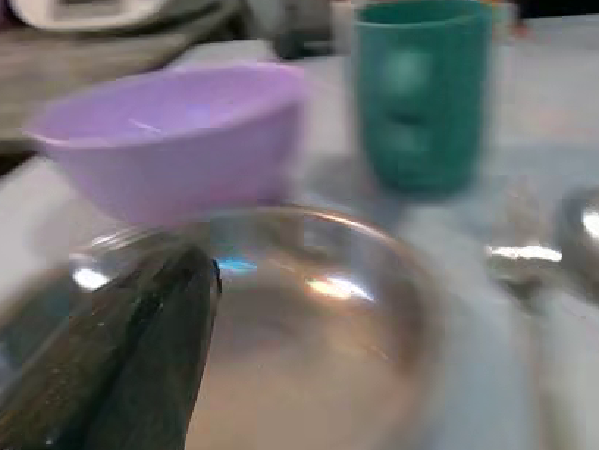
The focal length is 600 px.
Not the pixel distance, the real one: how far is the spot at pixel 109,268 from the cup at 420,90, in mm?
162

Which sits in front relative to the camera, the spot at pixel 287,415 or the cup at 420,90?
spot at pixel 287,415

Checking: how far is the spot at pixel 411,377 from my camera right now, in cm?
19.7

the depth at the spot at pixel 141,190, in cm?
27.1

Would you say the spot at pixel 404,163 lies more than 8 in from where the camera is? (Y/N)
Y

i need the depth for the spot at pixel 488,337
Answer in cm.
22.3

